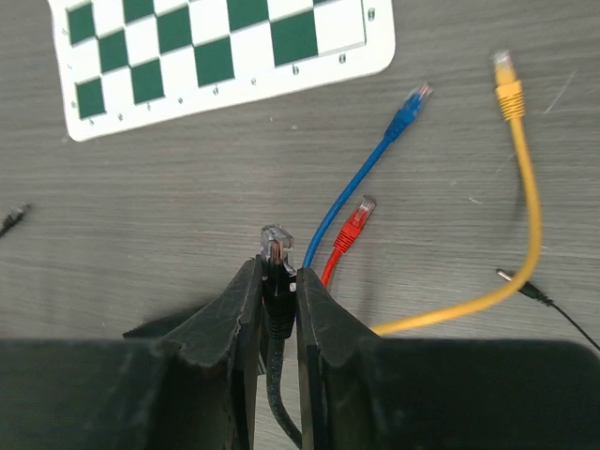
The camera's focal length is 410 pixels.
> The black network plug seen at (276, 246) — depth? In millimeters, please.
126 millimeters.
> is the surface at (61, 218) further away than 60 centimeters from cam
No.
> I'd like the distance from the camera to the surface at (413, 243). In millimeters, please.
296 millimeters.
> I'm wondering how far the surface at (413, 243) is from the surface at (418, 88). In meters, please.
0.108 meters.
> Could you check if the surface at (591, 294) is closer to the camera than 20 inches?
Yes.
